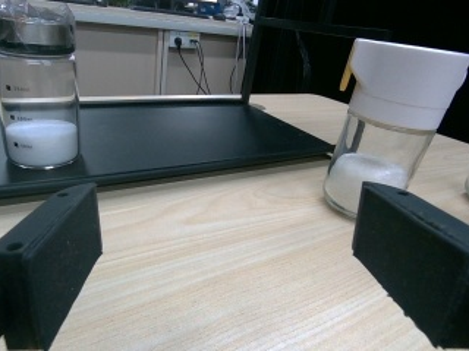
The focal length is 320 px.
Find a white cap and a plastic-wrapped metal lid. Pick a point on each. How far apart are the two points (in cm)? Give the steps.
White cap: pixel (411, 76), depth ~ 19.4 cm
Plastic-wrapped metal lid: pixel (30, 29), depth ~ 20.3 cm
Difference in the image plane ~ 24.2 cm
Depth difference = 20.3 - 19.4 = 0.9 cm
Straight-line distance = sqrt(difference in the image plane**2 + depth difference**2) = sqrt(24.2**2 + 0.9**2) = 24.2 cm
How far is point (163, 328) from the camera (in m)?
0.148
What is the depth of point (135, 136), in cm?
33.3
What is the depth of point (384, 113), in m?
0.210
